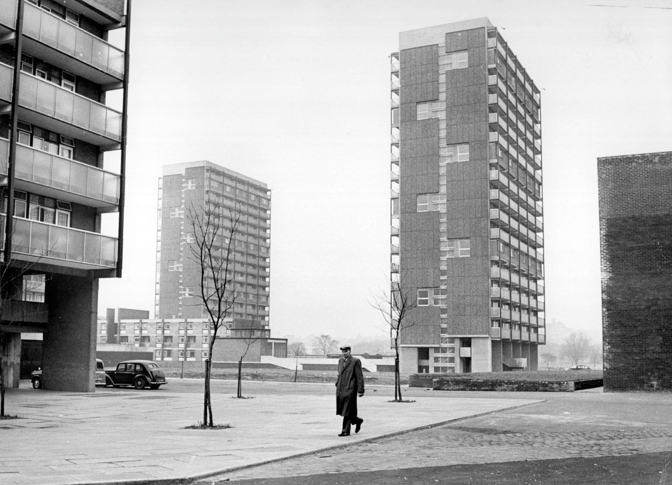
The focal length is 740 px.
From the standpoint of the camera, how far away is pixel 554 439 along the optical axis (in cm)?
1297

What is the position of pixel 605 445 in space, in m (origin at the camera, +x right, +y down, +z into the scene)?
(4.39, 3.31, 12.04)

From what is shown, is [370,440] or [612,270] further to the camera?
[612,270]

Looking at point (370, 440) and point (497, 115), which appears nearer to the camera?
point (370, 440)

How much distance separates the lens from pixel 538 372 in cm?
4688

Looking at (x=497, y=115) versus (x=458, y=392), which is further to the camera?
(x=497, y=115)

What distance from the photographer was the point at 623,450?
1134 centimetres

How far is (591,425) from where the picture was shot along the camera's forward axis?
15.6 metres

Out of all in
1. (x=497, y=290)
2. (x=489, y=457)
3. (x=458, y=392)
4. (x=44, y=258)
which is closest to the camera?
(x=489, y=457)

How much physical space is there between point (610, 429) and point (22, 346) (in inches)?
1666

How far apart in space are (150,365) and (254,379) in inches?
743

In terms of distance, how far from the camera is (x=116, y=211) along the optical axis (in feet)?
107

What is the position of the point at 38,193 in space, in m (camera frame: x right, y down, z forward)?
(-12.08, -1.98, 29.97)

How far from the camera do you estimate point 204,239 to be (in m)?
17.5

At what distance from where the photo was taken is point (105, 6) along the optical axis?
109ft

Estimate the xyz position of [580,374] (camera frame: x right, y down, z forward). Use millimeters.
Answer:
(14590, 7878, 44094)

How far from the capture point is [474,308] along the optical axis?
76.4 m

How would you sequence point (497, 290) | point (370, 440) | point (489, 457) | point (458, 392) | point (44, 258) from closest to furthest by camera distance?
1. point (489, 457)
2. point (370, 440)
3. point (44, 258)
4. point (458, 392)
5. point (497, 290)

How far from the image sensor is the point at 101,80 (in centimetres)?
3344

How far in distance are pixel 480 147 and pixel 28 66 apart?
5537 cm

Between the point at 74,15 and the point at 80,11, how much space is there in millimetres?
365

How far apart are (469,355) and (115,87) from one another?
51752 millimetres

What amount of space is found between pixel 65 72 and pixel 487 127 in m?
54.0
